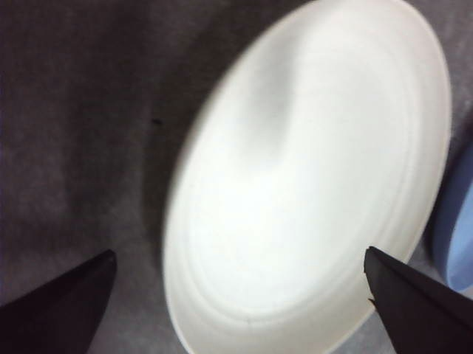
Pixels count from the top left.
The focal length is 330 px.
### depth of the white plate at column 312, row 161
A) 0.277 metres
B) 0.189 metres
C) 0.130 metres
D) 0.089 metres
B

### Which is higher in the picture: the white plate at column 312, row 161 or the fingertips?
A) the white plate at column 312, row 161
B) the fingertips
A

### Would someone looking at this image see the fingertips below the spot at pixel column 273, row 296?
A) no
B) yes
A

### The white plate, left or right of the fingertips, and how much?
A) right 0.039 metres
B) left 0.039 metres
A

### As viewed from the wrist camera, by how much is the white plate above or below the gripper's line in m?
Up 0.013 metres

